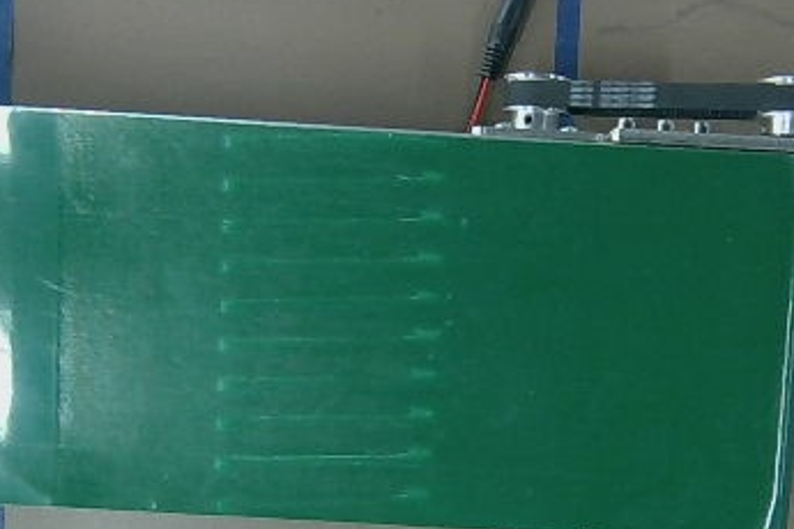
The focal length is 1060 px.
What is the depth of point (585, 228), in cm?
39.9
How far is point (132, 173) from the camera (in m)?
0.40
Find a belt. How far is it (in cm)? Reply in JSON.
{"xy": [417, 332], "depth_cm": 40.2}
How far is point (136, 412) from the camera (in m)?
0.40
